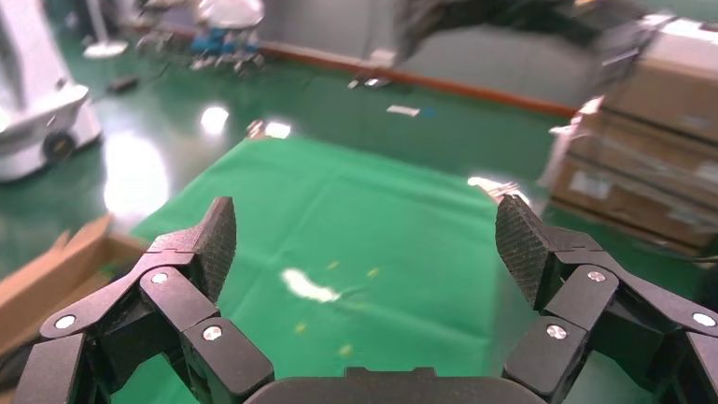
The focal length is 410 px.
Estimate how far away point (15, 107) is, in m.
2.126
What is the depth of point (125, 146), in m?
2.501
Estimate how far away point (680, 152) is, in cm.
158.8
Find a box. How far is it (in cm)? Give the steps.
Pixel: (677, 96)
Edge pixels: (669, 128), (689, 66)
Apparent size = √((689 − 669)² + (128 − 66)²) = 65 px
Actual size ≈ 23.2 cm
Depth = focal length × actual size / apparent size = 410 × 23.2 / 65 = 146.3 cm
